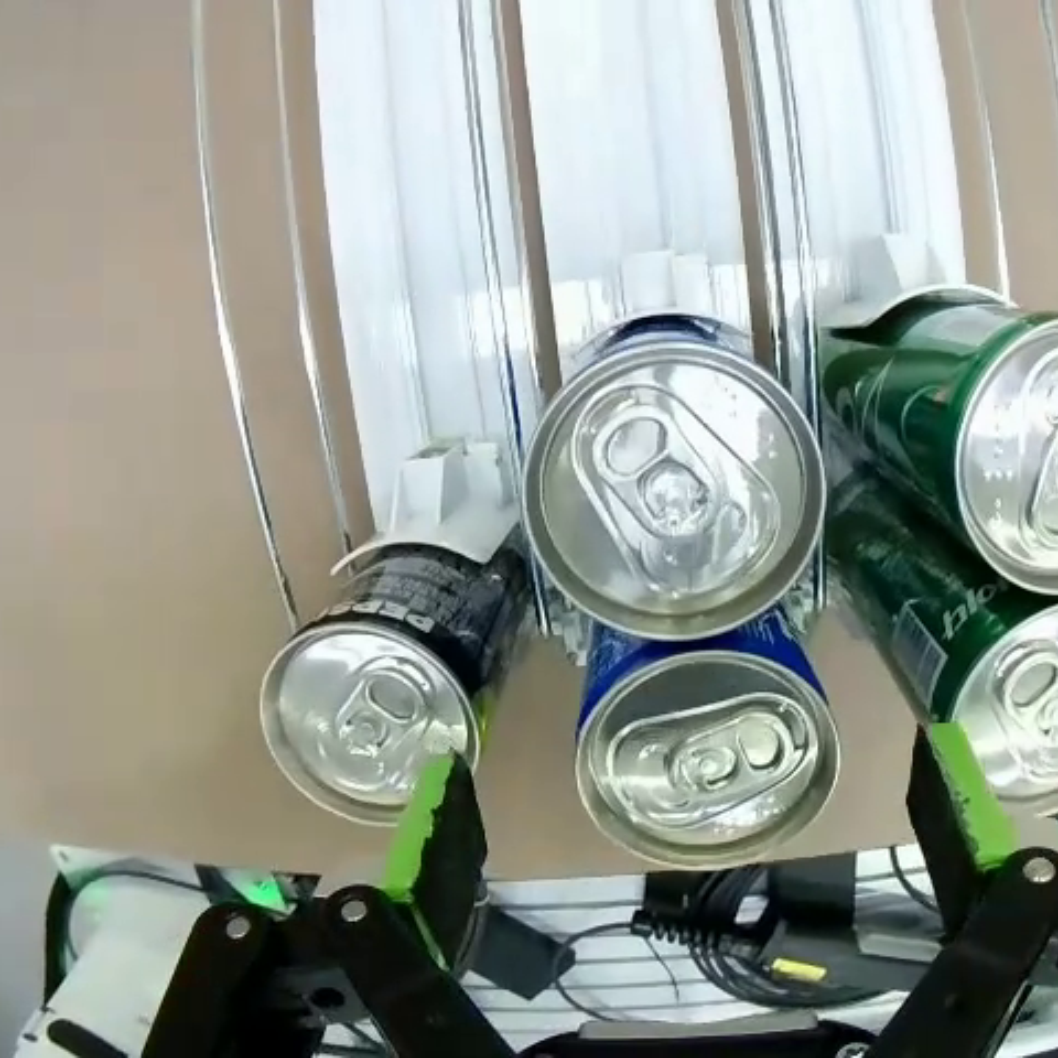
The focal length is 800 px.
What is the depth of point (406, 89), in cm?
22.9
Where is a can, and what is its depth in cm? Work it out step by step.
Pixel: (673, 468)
Endpoints: (578, 365), (762, 610)
Span in the image = √((762 − 578)² + (610 − 365)²) = 306 px
Real span ≈ 5.2 cm
Depth = focal length × real span ÷ span in the image = 800 × 5.2 ÷ 306 = 13.6 cm
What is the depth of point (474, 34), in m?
0.224
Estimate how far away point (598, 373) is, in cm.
12.9
